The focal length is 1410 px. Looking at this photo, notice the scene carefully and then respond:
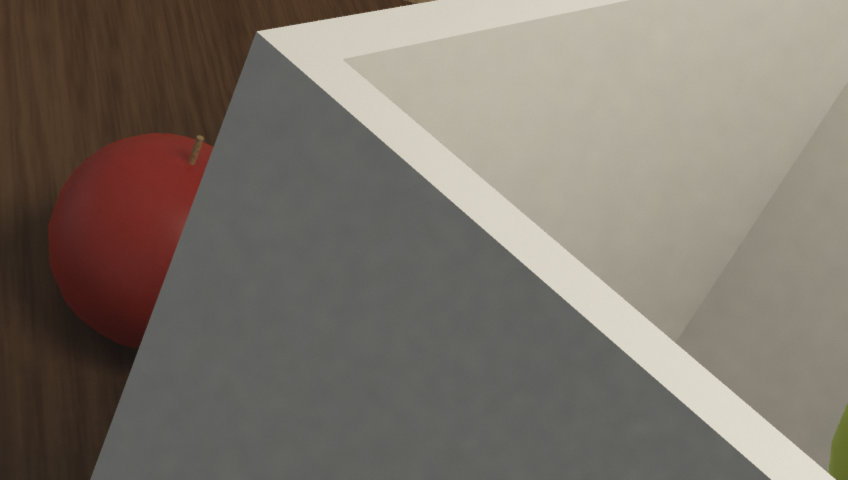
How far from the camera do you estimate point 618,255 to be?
0.405 metres

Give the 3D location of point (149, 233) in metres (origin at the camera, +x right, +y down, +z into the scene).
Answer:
(-0.086, -0.002, 0.442)

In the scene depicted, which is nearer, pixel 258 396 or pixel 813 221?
pixel 258 396

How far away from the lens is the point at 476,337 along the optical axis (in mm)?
209

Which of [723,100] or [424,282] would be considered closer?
[424,282]

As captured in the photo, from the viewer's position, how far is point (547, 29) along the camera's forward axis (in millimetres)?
274

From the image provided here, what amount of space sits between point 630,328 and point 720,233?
28.6cm

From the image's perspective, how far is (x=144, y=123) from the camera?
1.942 ft

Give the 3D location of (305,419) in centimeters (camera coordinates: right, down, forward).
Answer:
(-2.0, 3.0, 23.6)

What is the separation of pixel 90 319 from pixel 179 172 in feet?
0.186

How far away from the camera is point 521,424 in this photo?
0.680ft

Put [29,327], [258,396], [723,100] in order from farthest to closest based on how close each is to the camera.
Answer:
1. [29,327]
2. [723,100]
3. [258,396]

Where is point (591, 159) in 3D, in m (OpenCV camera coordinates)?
(0.040, -0.019, 0.338)

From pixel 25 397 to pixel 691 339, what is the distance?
9.45 inches

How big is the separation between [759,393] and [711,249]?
0.068 metres

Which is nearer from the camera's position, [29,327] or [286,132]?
[286,132]

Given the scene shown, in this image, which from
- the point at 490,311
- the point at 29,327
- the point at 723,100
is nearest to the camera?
the point at 490,311

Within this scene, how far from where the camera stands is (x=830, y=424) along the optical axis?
499 millimetres

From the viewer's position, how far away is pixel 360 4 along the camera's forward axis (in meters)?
0.756

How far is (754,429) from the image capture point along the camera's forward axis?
19.0 centimetres

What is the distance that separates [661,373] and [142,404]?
112 millimetres

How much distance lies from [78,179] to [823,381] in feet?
0.870

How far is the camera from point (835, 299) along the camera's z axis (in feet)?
1.596
